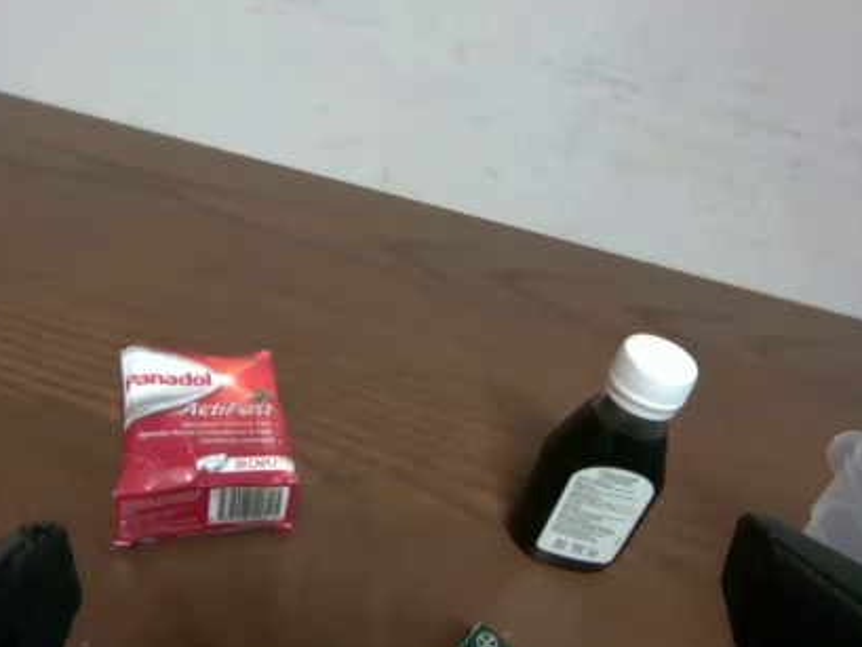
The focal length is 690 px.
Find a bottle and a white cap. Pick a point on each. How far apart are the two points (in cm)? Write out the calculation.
Bottle: pixel (597, 479), depth ≈ 27.7 cm
White cap: pixel (654, 371), depth ≈ 25.5 cm
Gap across the image ≈ 4.8 cm
Depth gap = 27.7 − 25.5 = 2.2 cm
Straight-line distance = √(gap across the image² + depth gap²) = √(4.8² + 2.2²) = 5.3 cm
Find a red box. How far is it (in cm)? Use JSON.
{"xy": [207, 479], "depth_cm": 26.5}
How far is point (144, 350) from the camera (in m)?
0.314
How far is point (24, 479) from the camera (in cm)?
28.6
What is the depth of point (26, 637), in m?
0.084
